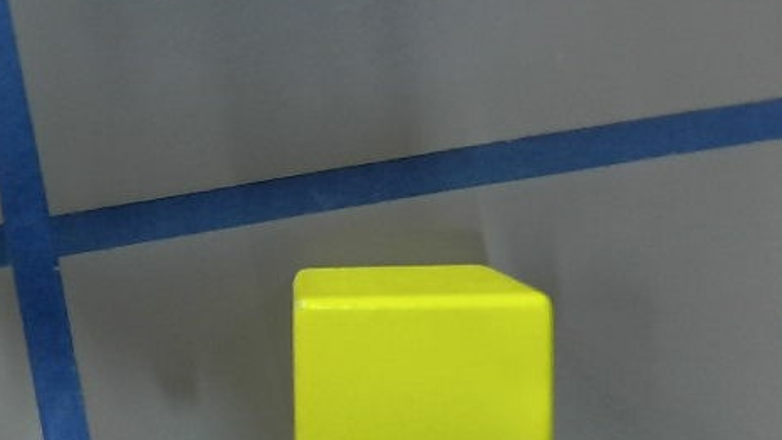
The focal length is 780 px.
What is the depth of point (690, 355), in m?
0.197
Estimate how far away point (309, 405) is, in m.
0.143
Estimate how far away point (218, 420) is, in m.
0.188
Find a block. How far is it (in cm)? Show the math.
Pixel: (423, 408)
Opposite edges: (294, 413), (552, 413)
Size in the image = 552 - 294 = 258 px
Physical size: about 4.8 cm
Distance = focal length * physical size / size in the image = 780 * 4.8 / 258 = 14.5 cm
